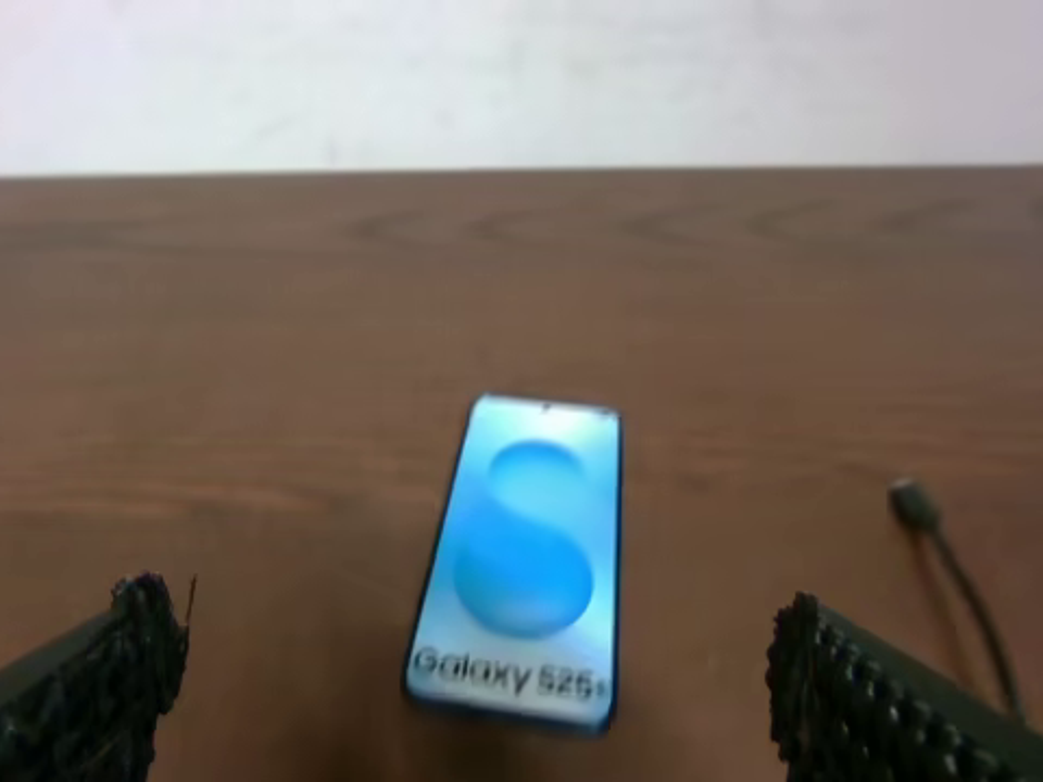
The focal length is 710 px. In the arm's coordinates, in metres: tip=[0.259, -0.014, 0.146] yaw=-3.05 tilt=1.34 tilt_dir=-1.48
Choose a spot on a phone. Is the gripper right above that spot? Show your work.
Phone: pixel (518, 552)
Where the gripper would land: below the image
Gap right in the image ≈ 0.021 m
Gap up in the image ≈ 0.126 m
Image right, in the arm's axes = (cos(yaw), sin(yaw)) = (cos(-3.05), sin(-3.05)) = (-0.996, -0.091)
Image up, in the arm's axes = (-sin(yaw), cos(yaw)) = (0.091, -0.996)
Move = gap right · image right + gap up · image up = 0.021 · (-0.996, -0.091) + 0.126 · (0.091, -0.996) = (-0.009, -0.127) m
Target = tip + move = (0.259, -0.014) + (-0.009, -0.127) = (0.250, -0.141) m
Length of the move = √((-0.009)² + (-0.127)²) = 0.127 m
Lined up (within 0.02 m)? 0.127 ≥ 0.02, so no
